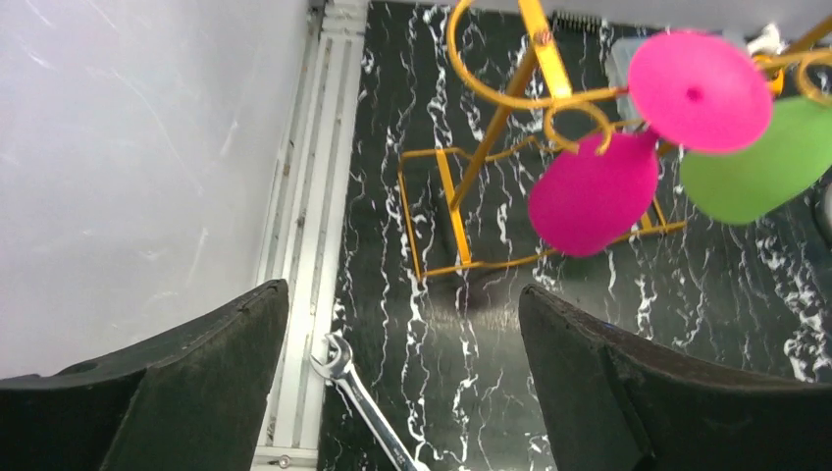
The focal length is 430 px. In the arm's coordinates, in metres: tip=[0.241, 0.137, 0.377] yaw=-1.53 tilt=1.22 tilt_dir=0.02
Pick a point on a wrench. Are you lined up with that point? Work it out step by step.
Wrench: pixel (337, 372)
Going straight down, the gripper lands at: (385, 360)
Offset right in the picture ≈ -0.054 m
Offset up in the picture ≈ -0.014 m
Picture right, in the arm's axes = (cos(yaw), sin(yaw)) = (cos(-1.53), sin(-1.53)) = (0.041, -0.999)
Picture up, in the arm's axes = (-sin(yaw), cos(yaw)) = (0.999, 0.041)
Move = offset right × picture right + offset up × picture up = -0.054 × (0.041, -0.999) + (-0.014) × (0.999, 0.041) = (-0.016, 0.053) m
New position = tip + move = (0.241, 0.137) + (-0.016, 0.053) = (0.225, 0.190) m
Length of the move = √((-0.016)² + 0.053²) = 0.055 m
Lined up (within 0.02 m)? 0.055 ≥ 0.02, so no
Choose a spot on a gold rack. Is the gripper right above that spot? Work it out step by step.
Gold rack: pixel (542, 58)
Going straight down, the gripper lands at: (385, 360)
Offset right in the picture ≈ 0.077 m
Offset up in the picture ≈ 0.136 m
Picture right, in the arm's axes = (cos(yaw), sin(yaw)) = (cos(-1.53), sin(-1.53)) = (0.041, -0.999)
Picture up, in the arm's axes = (-sin(yaw), cos(yaw)) = (0.999, 0.041)
Move = offset right × picture right + offset up × picture up = 0.077 × (0.041, -0.999) + 0.136 × (0.999, 0.041) = (0.139, -0.071) m
New position = tip + move = (0.241, 0.137) + (0.139, -0.071) = (0.380, 0.066) m
Length of the move = √(0.139² + (-0.071)²) = 0.156 m
Lined up (within 0.02 m)? 0.156 ≥ 0.02, so no
